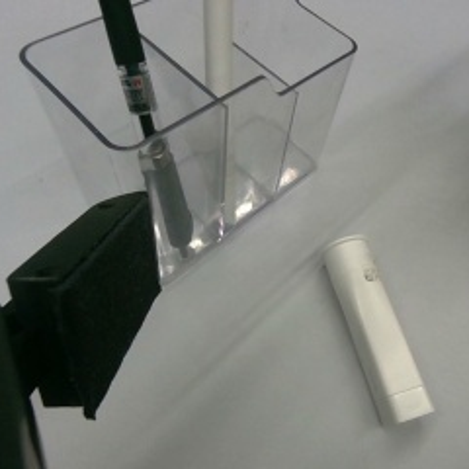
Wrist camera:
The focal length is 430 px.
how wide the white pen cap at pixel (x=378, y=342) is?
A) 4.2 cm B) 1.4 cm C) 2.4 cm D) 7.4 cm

C

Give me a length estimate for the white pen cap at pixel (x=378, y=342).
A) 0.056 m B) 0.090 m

B

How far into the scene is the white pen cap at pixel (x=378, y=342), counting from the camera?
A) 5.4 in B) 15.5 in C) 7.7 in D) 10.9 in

C

